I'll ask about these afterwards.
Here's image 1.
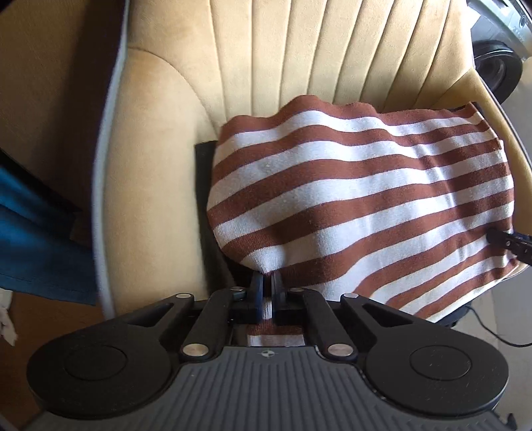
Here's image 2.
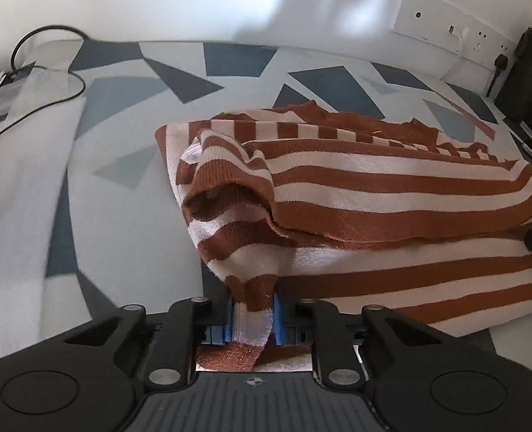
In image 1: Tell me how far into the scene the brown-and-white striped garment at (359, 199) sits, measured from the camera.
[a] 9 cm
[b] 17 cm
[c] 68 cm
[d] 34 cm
b

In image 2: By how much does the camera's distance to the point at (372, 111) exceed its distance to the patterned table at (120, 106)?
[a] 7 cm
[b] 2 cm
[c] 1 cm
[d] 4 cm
a

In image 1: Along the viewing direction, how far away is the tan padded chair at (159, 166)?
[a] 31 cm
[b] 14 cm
b

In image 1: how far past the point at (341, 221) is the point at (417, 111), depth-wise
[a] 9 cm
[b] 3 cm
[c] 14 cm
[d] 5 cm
a

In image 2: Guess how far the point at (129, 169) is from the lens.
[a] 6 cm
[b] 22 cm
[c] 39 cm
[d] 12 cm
b

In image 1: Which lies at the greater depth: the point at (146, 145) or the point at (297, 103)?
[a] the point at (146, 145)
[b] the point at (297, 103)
b

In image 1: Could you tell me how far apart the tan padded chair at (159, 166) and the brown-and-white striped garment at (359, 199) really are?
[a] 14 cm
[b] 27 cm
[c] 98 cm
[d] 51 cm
a

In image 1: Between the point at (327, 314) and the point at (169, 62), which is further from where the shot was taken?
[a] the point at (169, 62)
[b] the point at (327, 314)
a

